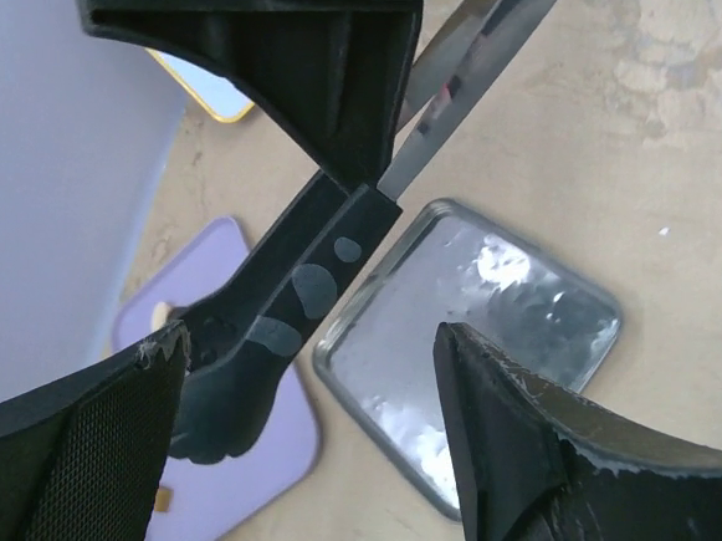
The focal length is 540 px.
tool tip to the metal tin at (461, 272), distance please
about 28.8 cm
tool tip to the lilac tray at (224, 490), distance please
about 38.8 cm
